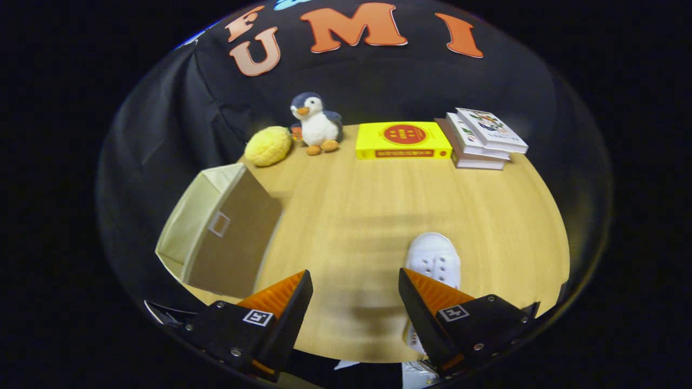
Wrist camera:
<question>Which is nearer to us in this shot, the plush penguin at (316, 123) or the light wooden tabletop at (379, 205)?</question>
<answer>The light wooden tabletop</answer>
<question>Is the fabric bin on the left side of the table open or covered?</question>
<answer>Open, with no lid.</answer>
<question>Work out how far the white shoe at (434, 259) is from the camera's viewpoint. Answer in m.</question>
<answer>0.225 m</answer>
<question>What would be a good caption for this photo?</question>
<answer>A two-fingered gripper reaches over a wooden table set with a plush toy, books, a bin and a white shoe.</answer>
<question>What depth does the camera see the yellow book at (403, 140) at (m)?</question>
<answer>0.442 m</answer>
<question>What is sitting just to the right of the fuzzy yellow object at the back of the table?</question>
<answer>It is a plush penguin toy.</answer>
